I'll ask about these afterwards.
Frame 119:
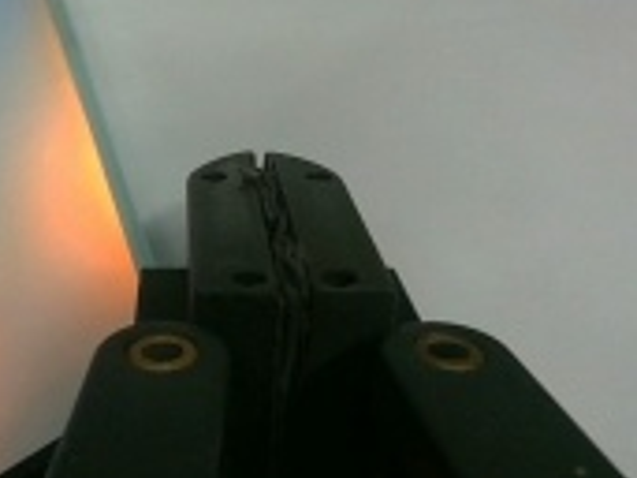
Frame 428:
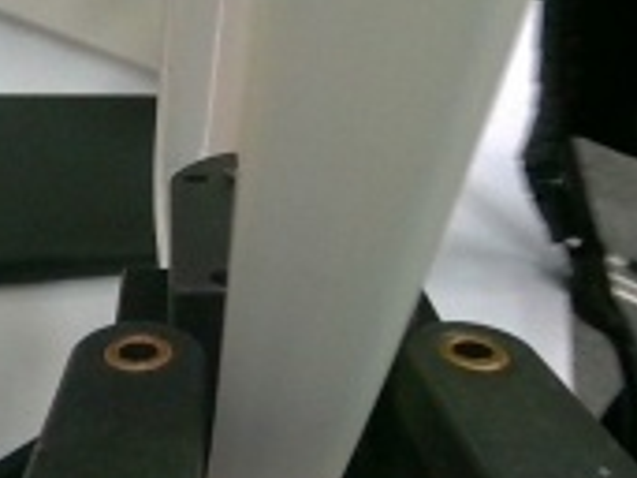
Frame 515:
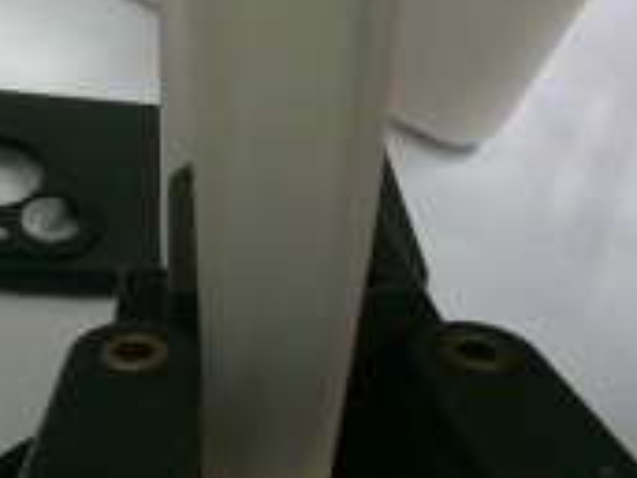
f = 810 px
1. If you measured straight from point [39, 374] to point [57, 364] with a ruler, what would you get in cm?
0.6 cm.
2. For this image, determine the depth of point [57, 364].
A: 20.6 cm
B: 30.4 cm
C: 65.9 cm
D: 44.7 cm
A
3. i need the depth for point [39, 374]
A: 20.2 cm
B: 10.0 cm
A
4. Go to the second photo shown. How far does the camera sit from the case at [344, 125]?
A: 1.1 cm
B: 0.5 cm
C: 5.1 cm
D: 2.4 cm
C
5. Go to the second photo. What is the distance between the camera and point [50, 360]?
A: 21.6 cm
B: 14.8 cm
A
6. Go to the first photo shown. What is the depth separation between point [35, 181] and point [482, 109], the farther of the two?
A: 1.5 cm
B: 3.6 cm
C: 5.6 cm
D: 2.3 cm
B
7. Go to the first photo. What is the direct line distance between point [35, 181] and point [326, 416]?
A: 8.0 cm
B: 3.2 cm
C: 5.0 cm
C
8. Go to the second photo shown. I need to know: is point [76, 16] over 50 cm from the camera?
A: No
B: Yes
A
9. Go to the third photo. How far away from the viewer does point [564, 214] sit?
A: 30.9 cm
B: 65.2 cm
A
